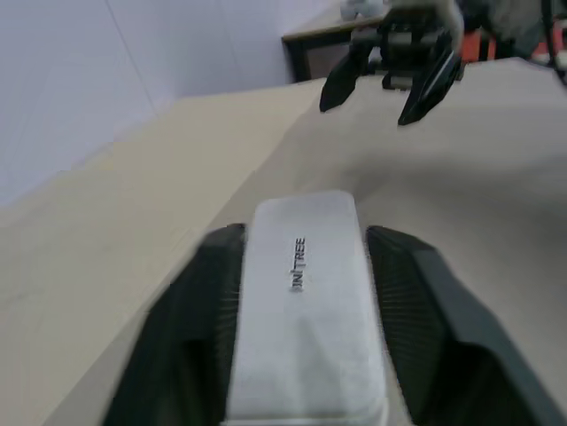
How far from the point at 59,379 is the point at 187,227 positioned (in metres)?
0.189

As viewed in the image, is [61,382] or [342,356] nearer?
[342,356]

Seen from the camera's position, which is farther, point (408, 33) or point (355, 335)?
point (408, 33)

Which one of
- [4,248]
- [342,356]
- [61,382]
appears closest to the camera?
[342,356]

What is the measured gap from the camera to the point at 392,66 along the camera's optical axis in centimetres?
28.1

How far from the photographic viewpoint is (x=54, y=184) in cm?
64.4

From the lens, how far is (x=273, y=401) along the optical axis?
0.279 ft

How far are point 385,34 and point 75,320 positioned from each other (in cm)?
35.2

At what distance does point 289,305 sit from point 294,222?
44 mm

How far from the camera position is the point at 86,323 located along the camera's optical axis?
0.296 meters

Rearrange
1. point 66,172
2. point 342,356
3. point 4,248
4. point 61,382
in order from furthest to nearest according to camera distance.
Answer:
1. point 66,172
2. point 4,248
3. point 61,382
4. point 342,356

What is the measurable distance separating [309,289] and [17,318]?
13.60 inches

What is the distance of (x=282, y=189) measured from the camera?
415 millimetres

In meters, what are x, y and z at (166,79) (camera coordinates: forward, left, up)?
(0.838, 0.283, 0.326)

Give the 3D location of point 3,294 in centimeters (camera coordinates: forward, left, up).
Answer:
(36.4, 29.5, -8.4)

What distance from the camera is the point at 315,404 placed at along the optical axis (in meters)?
0.083

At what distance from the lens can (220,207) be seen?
1.372 ft

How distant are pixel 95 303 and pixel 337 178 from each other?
28.0 cm

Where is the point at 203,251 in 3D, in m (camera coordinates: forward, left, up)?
(0.101, 0.023, -0.011)

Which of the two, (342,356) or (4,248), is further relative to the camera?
(4,248)

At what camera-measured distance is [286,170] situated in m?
0.454

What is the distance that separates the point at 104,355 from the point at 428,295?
0.863 feet

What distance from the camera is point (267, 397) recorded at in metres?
0.086
